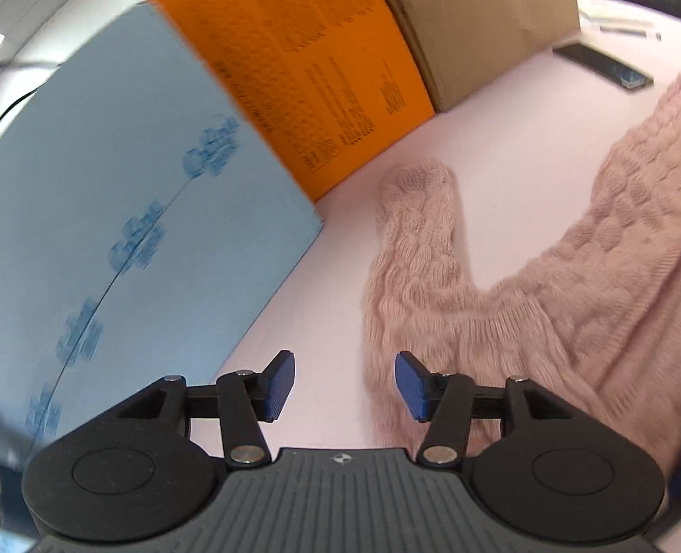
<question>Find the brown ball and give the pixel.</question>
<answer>The camera can't see the brown ball from here.</answer>
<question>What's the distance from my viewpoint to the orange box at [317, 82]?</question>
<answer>The camera sees the orange box at [317, 82] at a depth of 0.281 meters.</answer>
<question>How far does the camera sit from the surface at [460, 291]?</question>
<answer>The surface at [460, 291] appears at a camera distance of 0.201 meters.</answer>
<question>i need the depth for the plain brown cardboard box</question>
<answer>Along the camera's viewing axis, the plain brown cardboard box is 0.298 meters out.</answer>
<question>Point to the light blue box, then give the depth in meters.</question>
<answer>[145, 191], 0.195 meters</answer>
